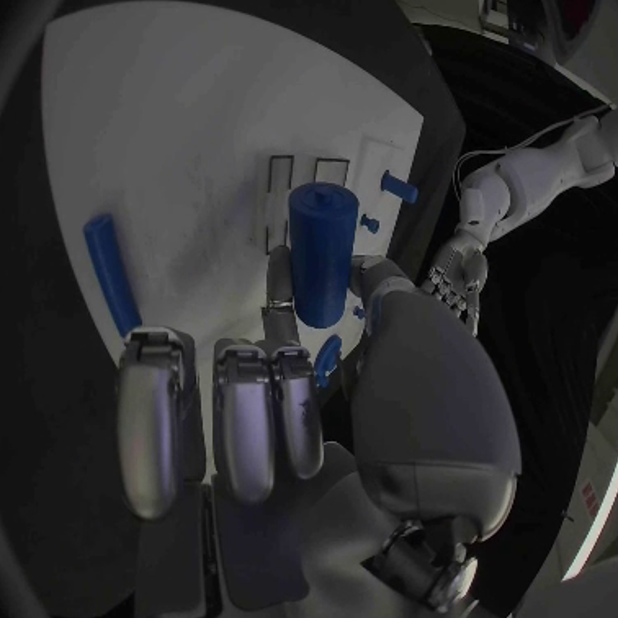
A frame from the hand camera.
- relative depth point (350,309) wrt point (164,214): 10 inches
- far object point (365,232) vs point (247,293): Point (365,232)
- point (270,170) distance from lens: 5 inches
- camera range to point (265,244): 6 inches
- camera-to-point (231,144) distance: 4 inches
